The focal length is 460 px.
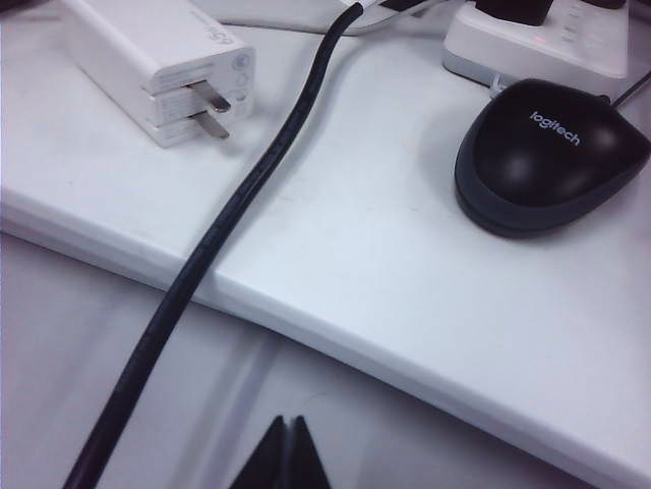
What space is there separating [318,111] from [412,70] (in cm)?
7.2

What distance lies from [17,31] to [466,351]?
229 millimetres

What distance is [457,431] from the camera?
148 mm

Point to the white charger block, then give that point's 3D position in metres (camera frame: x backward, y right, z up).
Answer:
[164, 61], at (-0.154, -0.055, 0.060)

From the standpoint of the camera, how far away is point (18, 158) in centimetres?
15.7

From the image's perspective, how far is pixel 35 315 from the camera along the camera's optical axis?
0.504 ft

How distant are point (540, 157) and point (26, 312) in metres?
0.183

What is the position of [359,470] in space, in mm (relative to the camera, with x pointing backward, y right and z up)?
(-136, 8, -66)

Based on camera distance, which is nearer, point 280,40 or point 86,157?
point 86,157

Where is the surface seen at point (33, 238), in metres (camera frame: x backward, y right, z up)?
(-0.163, -0.105, 0.001)

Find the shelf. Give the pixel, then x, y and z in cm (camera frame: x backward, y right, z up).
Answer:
(407, 295), at (-15.0, 2.5, -1.7)

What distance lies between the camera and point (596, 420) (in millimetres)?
131

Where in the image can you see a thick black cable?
(235, 214)

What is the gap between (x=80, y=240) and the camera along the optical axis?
0.504 ft

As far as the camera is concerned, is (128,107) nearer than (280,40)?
Yes

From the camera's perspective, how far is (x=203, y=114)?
0.176 meters

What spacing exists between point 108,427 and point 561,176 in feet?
0.524

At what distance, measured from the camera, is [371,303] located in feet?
0.477

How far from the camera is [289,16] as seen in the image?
0.845 feet
